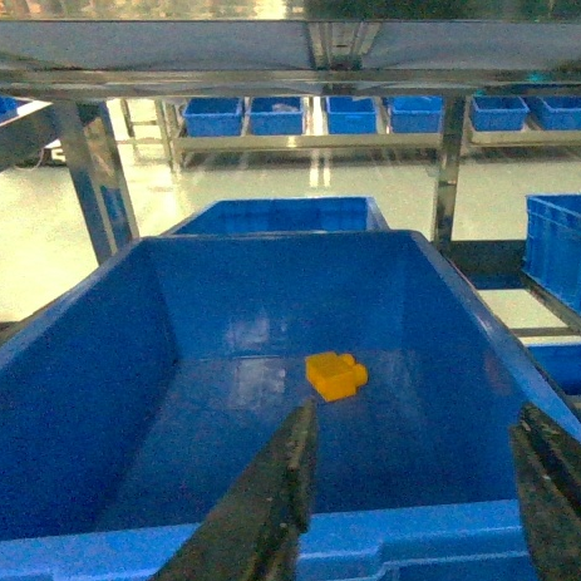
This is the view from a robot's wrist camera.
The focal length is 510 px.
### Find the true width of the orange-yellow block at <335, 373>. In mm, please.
Maybe 76 mm.

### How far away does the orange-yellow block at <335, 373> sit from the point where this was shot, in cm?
Maybe 58.7 cm.

